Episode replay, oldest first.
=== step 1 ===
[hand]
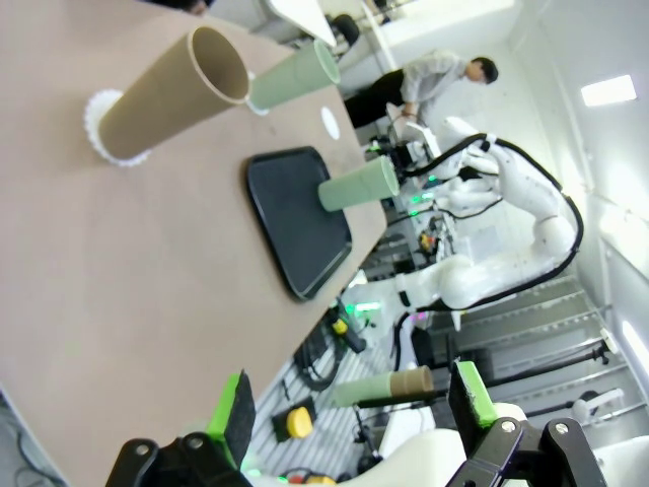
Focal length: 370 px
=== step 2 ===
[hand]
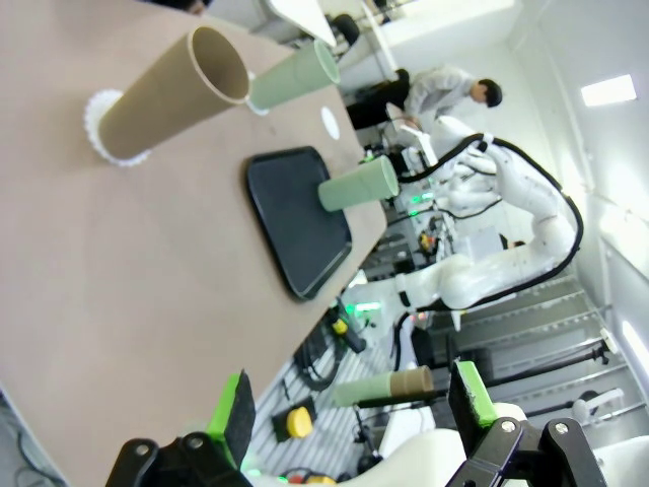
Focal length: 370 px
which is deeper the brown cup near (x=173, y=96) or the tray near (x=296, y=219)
the tray

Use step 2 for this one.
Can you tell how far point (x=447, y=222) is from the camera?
300.9 centimeters

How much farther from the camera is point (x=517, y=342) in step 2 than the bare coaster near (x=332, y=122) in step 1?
295.2 centimeters

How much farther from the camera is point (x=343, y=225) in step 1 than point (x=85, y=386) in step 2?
61.8 centimeters

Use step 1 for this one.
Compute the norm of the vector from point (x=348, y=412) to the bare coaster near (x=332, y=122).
82.7 centimeters

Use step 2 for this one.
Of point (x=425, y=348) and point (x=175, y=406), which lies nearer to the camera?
point (x=175, y=406)

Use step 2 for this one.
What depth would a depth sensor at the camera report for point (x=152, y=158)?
40.5 centimeters

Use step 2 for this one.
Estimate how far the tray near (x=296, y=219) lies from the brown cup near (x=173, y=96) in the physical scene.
41.8 centimeters

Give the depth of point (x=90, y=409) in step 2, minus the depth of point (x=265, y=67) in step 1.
-48.2 centimeters

